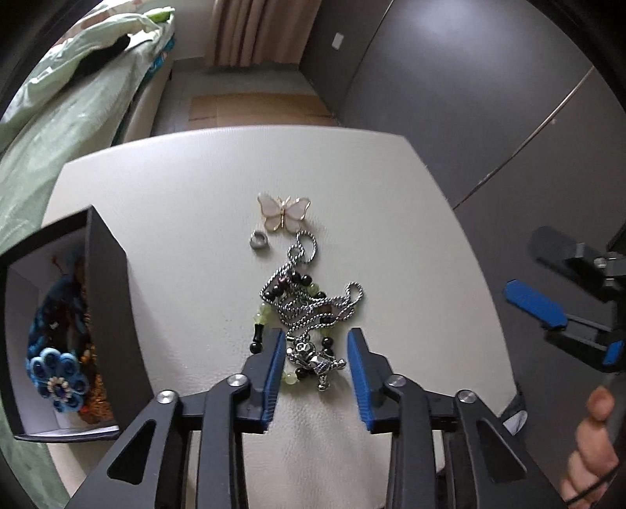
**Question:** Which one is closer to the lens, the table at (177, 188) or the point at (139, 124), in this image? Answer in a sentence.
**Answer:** Looking at the table at (177, 188) and the point at (139, 124), what sits nearer the lens is the table at (177, 188).

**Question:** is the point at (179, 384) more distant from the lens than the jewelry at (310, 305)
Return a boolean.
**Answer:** false

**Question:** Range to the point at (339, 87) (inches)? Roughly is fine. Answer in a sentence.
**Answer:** The distance from the camera to the point at (339, 87) is 35in.

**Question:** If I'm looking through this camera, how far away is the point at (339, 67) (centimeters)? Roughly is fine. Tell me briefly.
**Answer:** The point at (339, 67) lies at roughly 83cm from the camera.

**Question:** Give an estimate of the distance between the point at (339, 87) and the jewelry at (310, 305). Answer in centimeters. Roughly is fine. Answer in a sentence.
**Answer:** A straight line from the point at (339, 87) to the jewelry at (310, 305) would be 116cm long.

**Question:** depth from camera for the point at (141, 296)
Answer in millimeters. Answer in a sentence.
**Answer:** The range from the camera to the point at (141, 296) is 127mm.

